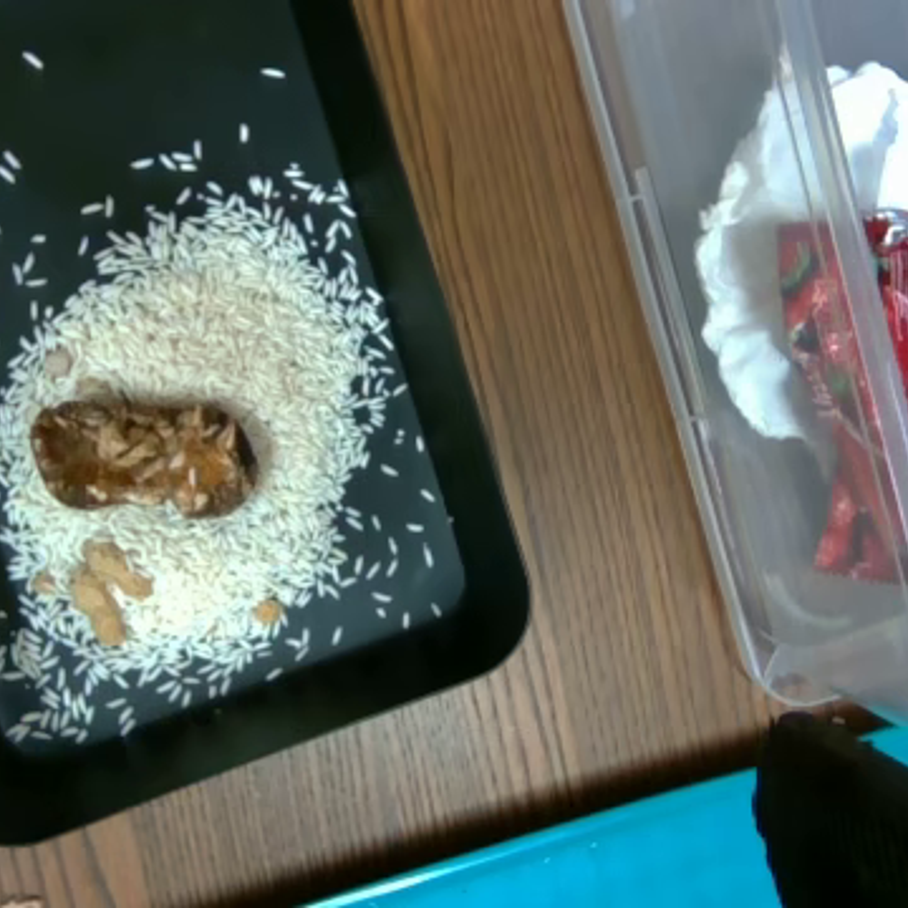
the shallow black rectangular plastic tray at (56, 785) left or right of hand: left
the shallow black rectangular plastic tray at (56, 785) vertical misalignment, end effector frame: down by 14.2 cm
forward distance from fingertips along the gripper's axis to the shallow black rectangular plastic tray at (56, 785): 12.1 cm
